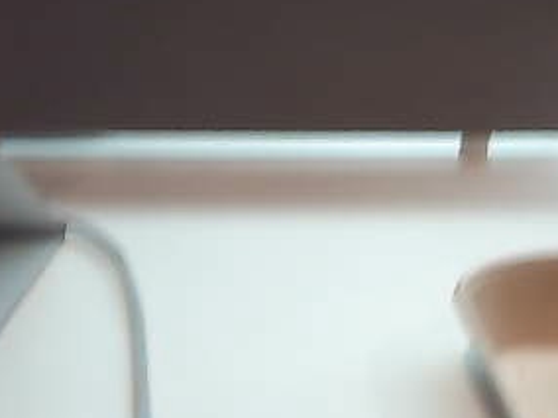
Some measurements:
(1) What's the depth of pixel (446, 405) in this frame?
A. 0.410 m B. 0.193 m C. 0.090 m D. 0.873 m
Solution: A
(2) How do pixel (195, 350) and pixel (390, 210) compare, which is closer to the camera?
A. pixel (390, 210) B. pixel (195, 350)
Solution: B
(3) For this image, determine the depth of pixel (120, 281).
A. 0.936 m B. 0.556 m C. 1.577 m D. 2.656 m
Solution: B
(4) Say the depth of pixel (215, 71).
A. 0.406 m B. 0.691 m
Solution: B
(5) Let me know the depth of pixel (535, 161).
A. 0.363 m B. 0.678 m
Solution: B
(6) What distance separates pixel (468, 118) from the camera?
A. 0.465 m B. 0.321 m C. 0.222 m D. 0.673 m
Solution: D
(7) Compute the norm of the vector from pixel (446, 405) to pixel (215, 71).
A. 0.364 m B. 0.697 m C. 1.333 m D. 0.190 m
Solution: A
